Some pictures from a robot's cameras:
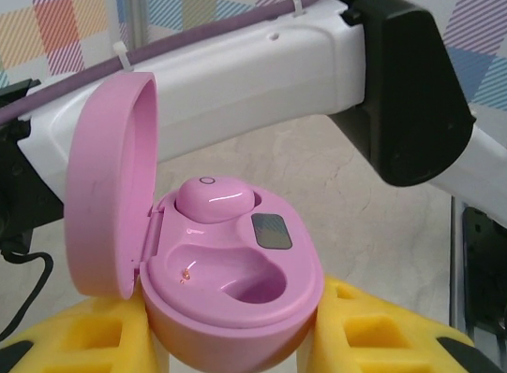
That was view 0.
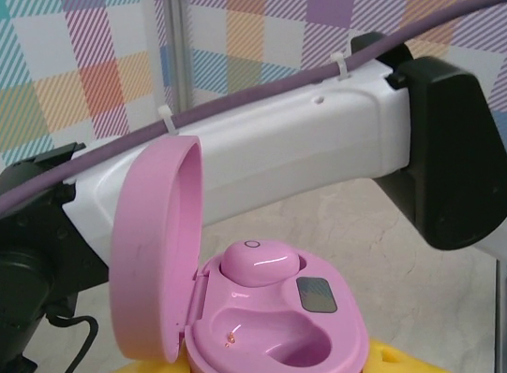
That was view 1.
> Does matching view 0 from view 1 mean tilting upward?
No
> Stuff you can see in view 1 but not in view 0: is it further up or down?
Up
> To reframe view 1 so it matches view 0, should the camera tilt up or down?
Down
